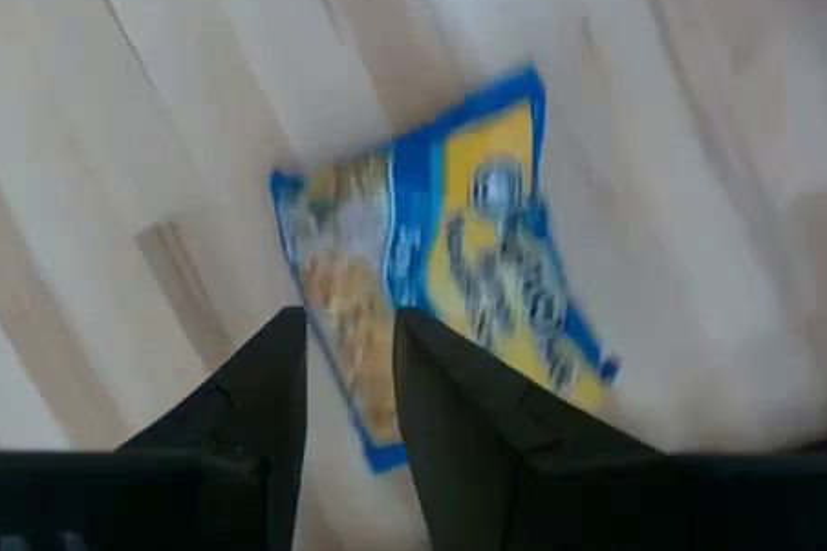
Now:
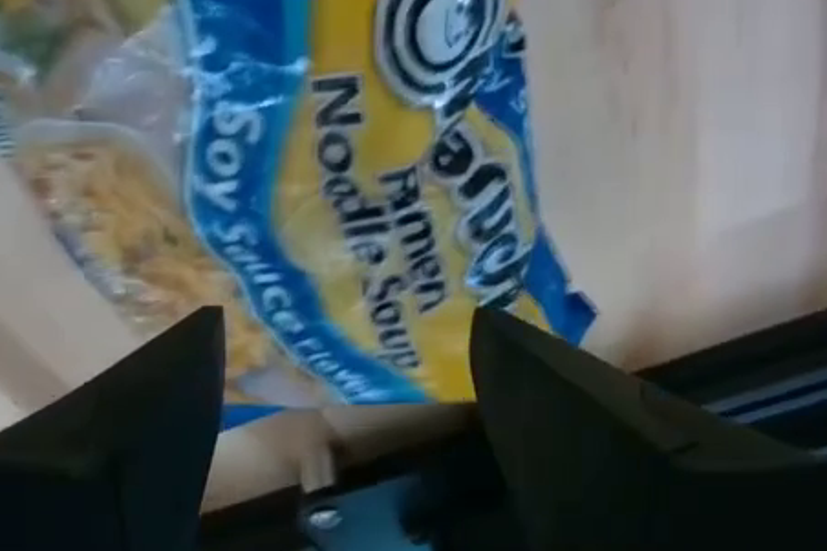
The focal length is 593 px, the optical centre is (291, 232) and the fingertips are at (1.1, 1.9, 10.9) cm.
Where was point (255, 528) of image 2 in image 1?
out of view
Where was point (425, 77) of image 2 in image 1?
[492, 210]
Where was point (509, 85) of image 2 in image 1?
[538, 218]
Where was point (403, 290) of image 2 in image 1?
[492, 325]
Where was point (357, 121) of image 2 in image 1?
[464, 232]
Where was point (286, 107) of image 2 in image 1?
[432, 227]
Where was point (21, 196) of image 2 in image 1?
[296, 294]
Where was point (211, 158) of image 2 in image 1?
[396, 252]
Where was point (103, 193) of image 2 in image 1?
[344, 279]
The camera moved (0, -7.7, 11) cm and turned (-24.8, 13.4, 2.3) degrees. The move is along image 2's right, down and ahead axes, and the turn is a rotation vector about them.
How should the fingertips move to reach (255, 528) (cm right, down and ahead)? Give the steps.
Match in image 1: out of view, so can't triangulate
Estimated depth ~ 24.1 cm
Right of the camera = (x - centre x) * depth / focal length = (255 - 291) * 24.1 / 593 = -1.5 cm
Down from the camera = (y - centre y) * depth / focal length = (528 - 232) * 24.1 / 593 = 12.0 cm
Offset = (right, down, depth) - fingertips = (-1.5, 12.0, 24.1) - (1.1, 1.9, 10.9) = (-2.6, 10.1, 13.2) cm
Would closing now pinch that exact spot? no
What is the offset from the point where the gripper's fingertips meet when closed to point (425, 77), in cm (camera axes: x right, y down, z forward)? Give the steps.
Match in image 1: (492, 210)
Lens distortion: small
Corrected for the turn = (492, 210) rotated by (24.8, -13.4, -2.3) degrees = (352, -68)
Shift in y = -68 - 77 = -145 px
Pixels from centre = -68 - 232 = -300 px
Depth = (focal length * move down - pixels from centre * move ahead) / shift = (593 * (-7.7) - (-300) * 11) / (-145) = (-4566.1 - (-3300)) / (-145) = -1266.1 / (-145) = 8.7 cm
Right of the camera = (x - centre x) * depth / focal length = (425 - 291) * 8.7 / 593 = 2.0 cm
Down from the camera = (y - centre y) * depth / focal length = (77 - 232) * 8.7 / 593 = -2.3 cm
Offset = (right, down, depth) - fingertips = (2.0, -2.3, 8.7) - (1.1, 1.9, 10.9) = (0.9, -4.2, -2.2) cm
Would closing now pinch that exact spot? no
